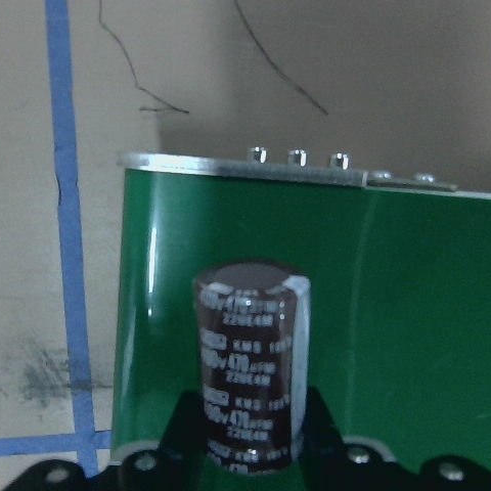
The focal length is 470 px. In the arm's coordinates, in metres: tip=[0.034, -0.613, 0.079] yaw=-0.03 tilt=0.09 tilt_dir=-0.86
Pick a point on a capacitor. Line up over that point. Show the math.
Capacitor: pixel (252, 302)
Spot straight below the gripper: (245, 417)
Gap right in the picture ≈ -0.002 m
Gap up in the picture ≈ 0.049 m
Picture right, in the arm's axes = (cos(yaw), sin(yaw)) = (cos(-0.03), sin(-0.03)) = (1.000, -0.030)
Picture up, in the arm's axes = (-sin(yaw), cos(yaw)) = (0.030, 1.000)
Move = gap right × picture right + gap up × picture up = -0.002 × (1.000, -0.030) + 0.049 × (0.030, 1.000) = (-0.001, 0.049) m
Goal = tip + move = (0.034, -0.613) + (-0.001, 0.049) = (0.033, -0.564) m
Distance to move = √((-0.001)² + 0.049²) = 0.049 m
Already lined up (within 0.02 m)? 0.049 ≥ 0.02, so no
